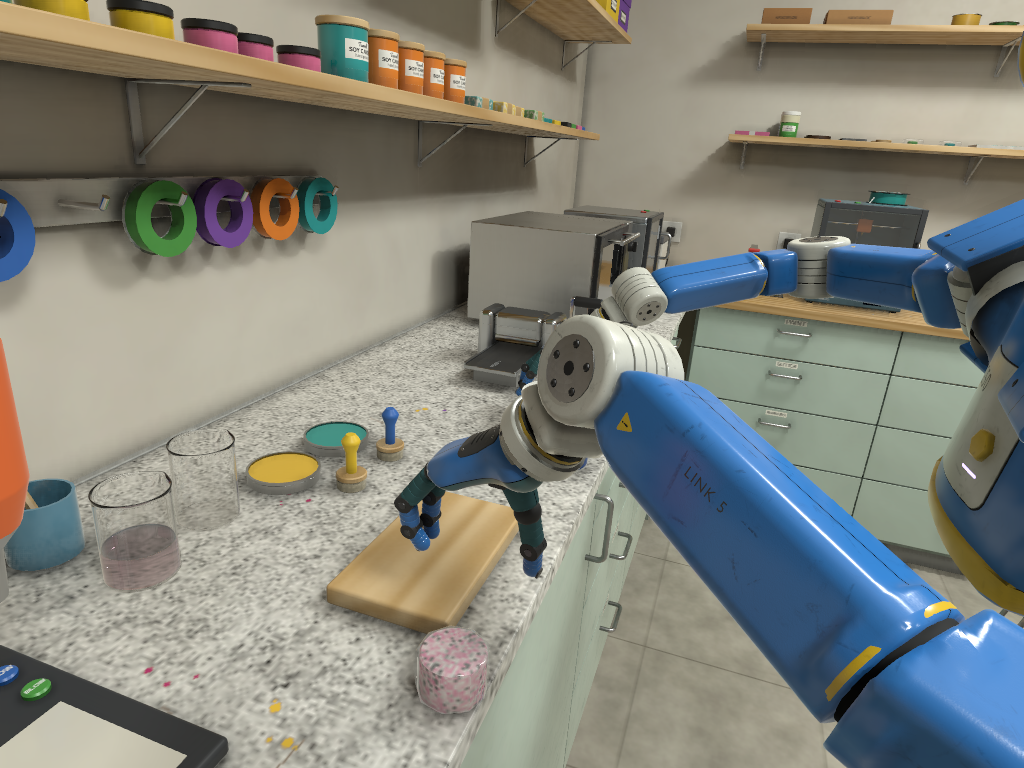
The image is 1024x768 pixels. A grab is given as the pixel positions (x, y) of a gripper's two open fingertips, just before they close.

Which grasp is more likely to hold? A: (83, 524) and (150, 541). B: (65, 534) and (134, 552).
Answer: A

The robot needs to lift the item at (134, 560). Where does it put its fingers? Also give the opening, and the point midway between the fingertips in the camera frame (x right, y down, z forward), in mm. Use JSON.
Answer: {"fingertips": [[94, 541], [186, 514]], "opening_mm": 79, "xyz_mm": [-354, 138, 623]}

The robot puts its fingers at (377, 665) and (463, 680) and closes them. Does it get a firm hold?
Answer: No

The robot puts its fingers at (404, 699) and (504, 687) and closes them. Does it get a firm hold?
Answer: Yes

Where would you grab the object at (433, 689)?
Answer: [[401, 677], [499, 678]]

